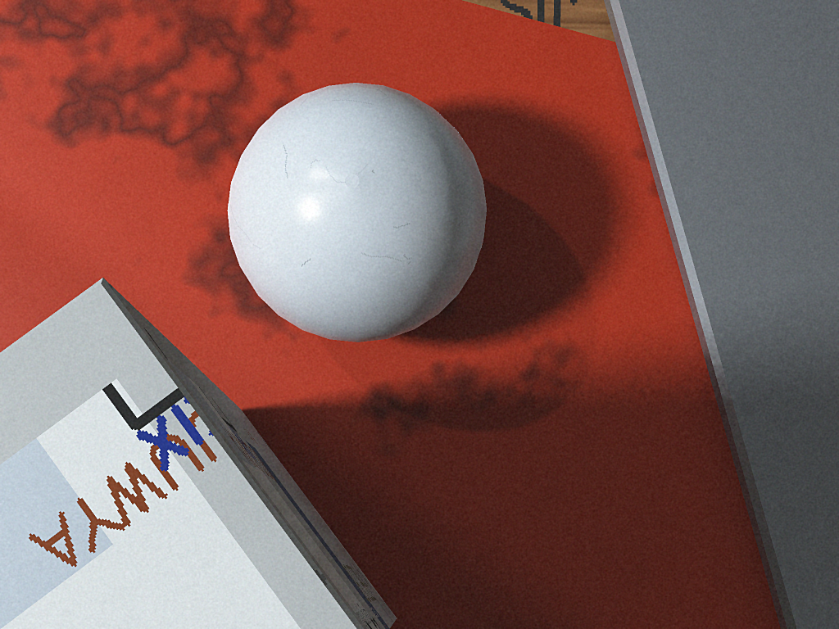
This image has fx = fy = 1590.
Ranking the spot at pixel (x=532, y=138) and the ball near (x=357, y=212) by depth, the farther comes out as the spot at pixel (x=532, y=138).
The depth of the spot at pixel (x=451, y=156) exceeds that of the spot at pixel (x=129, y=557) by 15.3 centimeters.
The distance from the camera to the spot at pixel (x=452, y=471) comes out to 43.4 centimeters.
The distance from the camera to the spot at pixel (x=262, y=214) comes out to 38.7 centimeters.
